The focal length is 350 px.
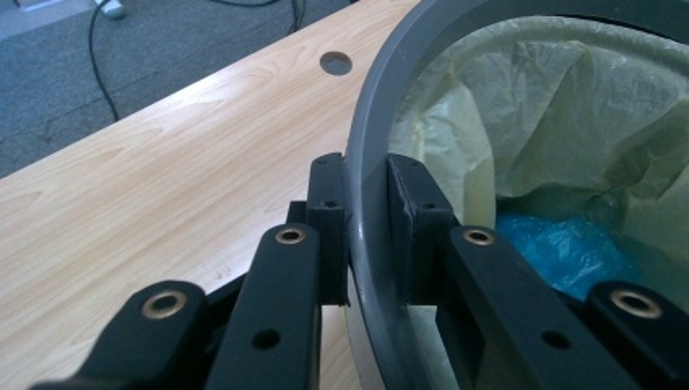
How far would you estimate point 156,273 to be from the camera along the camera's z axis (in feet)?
1.202

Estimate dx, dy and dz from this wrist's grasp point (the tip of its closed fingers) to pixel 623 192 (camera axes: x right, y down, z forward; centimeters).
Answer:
(18.6, 0.3, 13.1)

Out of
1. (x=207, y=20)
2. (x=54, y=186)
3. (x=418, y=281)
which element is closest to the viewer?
(x=418, y=281)

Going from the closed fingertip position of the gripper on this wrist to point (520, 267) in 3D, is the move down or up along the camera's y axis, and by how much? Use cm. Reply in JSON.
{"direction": "down", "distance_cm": 1.8}

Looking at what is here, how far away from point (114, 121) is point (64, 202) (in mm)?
926

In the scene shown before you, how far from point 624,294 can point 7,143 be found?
1485 mm

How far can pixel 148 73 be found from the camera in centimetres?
125.6

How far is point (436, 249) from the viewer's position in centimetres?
8.3

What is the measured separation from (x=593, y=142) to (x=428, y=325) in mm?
203

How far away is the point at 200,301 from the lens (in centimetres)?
6.1

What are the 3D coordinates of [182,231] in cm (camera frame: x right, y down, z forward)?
(-17.9, 4.0, 38.9)

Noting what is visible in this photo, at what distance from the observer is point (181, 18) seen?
139.4 cm

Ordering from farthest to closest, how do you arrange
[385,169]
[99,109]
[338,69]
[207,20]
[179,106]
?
1. [207,20]
2. [99,109]
3. [338,69]
4. [179,106]
5. [385,169]

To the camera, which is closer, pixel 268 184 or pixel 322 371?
pixel 322 371

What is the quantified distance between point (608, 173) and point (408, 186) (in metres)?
0.218

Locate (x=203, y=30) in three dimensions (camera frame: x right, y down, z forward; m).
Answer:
(-0.555, -0.653, 1.386)

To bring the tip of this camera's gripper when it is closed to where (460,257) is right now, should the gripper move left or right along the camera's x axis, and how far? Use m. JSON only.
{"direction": "right", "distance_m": 0.018}

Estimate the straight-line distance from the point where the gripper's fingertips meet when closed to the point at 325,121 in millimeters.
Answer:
387

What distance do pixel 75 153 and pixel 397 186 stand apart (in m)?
0.461

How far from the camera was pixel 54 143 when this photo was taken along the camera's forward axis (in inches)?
42.89

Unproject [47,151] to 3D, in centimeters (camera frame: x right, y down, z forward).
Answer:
(-91.2, -13.3, 107.5)

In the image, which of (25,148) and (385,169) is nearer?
(385,169)

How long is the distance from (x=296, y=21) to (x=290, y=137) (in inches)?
47.93

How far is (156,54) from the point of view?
1.300m

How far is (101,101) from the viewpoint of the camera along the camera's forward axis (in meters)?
1.180

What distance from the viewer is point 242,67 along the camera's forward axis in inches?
19.76

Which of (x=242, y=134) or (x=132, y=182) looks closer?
(x=132, y=182)
